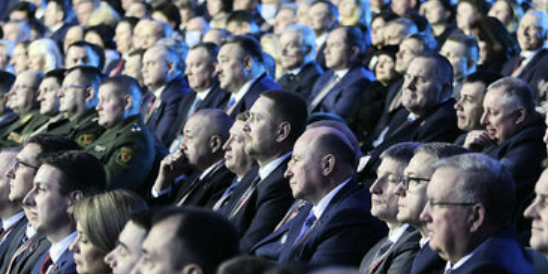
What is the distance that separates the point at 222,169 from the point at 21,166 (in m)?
0.91

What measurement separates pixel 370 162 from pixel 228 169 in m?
0.57

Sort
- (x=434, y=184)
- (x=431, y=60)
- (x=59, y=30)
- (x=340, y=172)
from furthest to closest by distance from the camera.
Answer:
1. (x=59, y=30)
2. (x=431, y=60)
3. (x=340, y=172)
4. (x=434, y=184)

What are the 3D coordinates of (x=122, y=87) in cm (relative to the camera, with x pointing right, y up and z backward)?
(-72, 23, -663)

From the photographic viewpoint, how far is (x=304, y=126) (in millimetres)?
5311

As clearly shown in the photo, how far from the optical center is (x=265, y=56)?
7456 millimetres

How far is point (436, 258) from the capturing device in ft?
12.4

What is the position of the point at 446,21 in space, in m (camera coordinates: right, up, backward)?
(1.13, 0.75, -9.26)

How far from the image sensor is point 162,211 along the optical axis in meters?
3.23

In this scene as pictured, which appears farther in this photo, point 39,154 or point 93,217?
point 39,154

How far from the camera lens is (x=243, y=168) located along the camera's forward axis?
17.8ft

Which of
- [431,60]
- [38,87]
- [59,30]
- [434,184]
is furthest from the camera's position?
[59,30]

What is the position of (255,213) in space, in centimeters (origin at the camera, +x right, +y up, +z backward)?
(-7, -28, -509)

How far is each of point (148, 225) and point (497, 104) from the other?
90.6 inches

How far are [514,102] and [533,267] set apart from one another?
156 cm

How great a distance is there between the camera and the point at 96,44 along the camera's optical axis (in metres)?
9.01

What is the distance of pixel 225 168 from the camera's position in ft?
18.6

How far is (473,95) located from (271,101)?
96 centimetres

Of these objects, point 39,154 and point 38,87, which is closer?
point 39,154

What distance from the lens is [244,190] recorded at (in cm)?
526

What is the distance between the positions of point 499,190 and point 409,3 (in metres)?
6.51

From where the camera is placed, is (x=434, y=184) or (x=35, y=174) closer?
(x=434, y=184)

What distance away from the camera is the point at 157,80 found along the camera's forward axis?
25.5 ft
